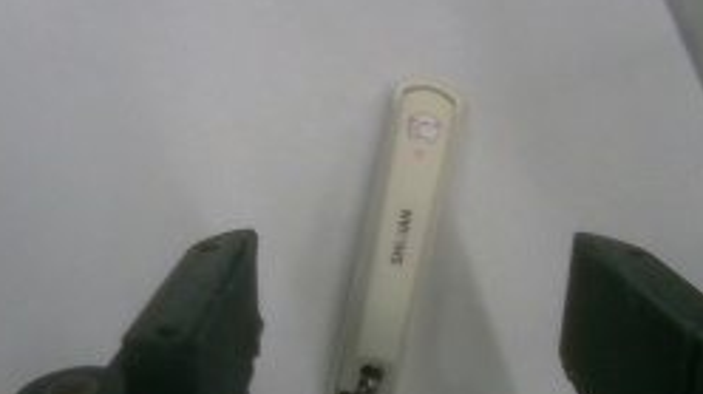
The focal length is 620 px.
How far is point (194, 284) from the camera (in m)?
0.078
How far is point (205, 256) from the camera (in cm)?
8.7
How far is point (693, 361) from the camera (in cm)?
6.7
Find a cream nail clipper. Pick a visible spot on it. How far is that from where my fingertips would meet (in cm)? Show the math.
Where the fingertips would meet: at (404, 268), depth: about 11.2 cm
Cream nail clipper: at (426, 106), depth: about 13.1 cm
Ahead = object depth - fingertip depth = 13.1 - 11.2 = 1.9 cm
Right of the fingertips: about 0.6 cm
Down from the fingertips: about -3.3 cm
Total distance = sqrt(ahead^2 + right^2 + down^2) = sqrt(1.9^2 + 0.6^2 + (-3.3)^2) = 3.9 cm
